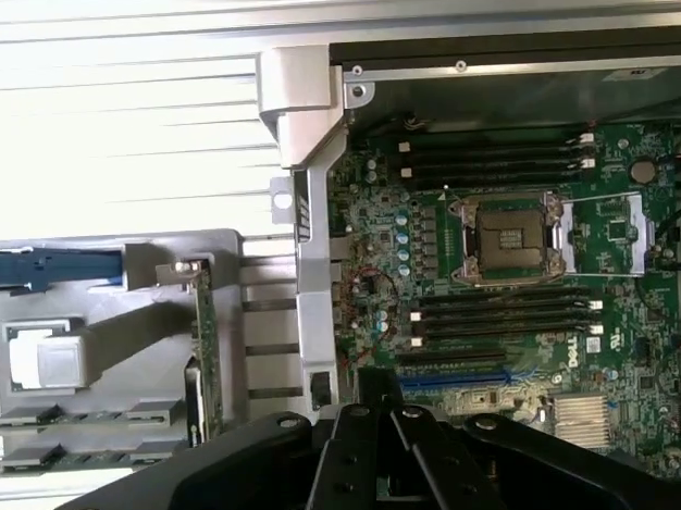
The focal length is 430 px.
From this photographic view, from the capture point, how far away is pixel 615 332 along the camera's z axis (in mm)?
364

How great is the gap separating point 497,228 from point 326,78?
8.47 inches

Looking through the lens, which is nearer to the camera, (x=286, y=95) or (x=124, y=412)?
(x=286, y=95)

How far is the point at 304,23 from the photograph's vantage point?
0.37 m

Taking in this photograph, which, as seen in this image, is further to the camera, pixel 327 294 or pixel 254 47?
pixel 254 47

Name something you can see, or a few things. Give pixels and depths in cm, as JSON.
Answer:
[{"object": "cpu", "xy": [57, 360], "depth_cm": 23.0}]

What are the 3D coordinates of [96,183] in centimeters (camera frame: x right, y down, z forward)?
(-21.5, -6.3, 37.5)

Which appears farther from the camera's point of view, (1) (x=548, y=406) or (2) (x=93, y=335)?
(1) (x=548, y=406)

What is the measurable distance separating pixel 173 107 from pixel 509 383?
37.6cm

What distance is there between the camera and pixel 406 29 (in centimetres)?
37.5

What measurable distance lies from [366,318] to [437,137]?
16.2cm

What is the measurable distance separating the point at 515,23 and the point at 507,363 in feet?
0.98

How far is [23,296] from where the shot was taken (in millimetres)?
368

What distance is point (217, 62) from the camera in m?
0.37

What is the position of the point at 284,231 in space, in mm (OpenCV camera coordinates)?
(-49, -21, 377)

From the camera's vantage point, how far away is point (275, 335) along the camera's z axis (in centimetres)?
38.0

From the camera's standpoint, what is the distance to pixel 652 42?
20.6 cm

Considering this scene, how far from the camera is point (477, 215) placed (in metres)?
0.36
